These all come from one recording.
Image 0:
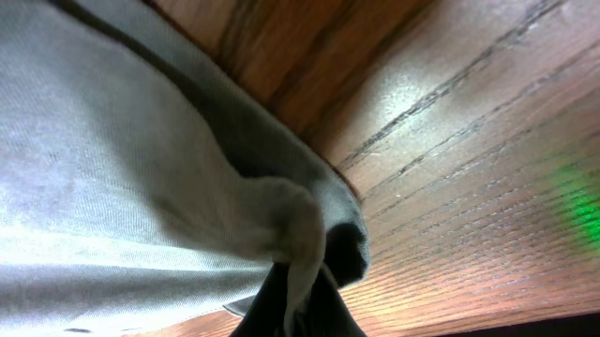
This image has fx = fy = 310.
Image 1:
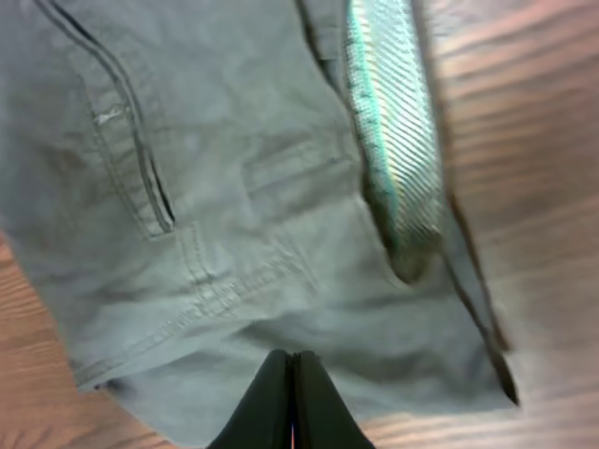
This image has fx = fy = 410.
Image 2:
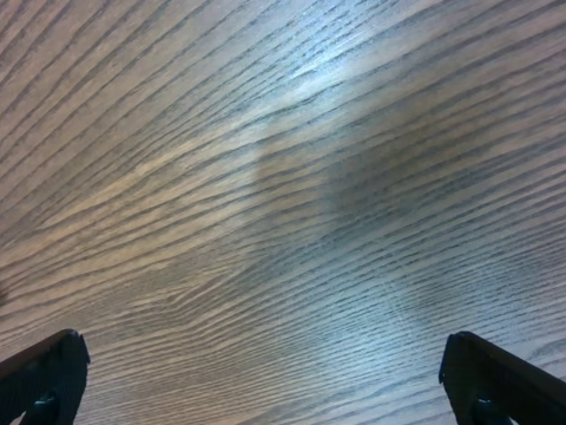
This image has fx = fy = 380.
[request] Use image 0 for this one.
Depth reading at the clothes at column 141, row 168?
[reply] 6.4 cm.
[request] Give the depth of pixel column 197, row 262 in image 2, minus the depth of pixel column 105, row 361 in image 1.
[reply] -5.0 cm.
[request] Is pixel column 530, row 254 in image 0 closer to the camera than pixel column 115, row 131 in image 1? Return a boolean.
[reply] True
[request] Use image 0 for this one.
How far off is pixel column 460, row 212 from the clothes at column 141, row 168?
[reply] 7.2 cm.
